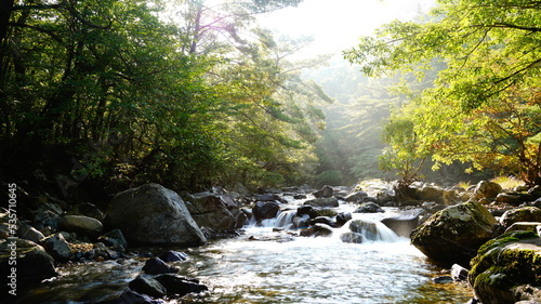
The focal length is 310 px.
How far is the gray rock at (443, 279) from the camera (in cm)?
535.2
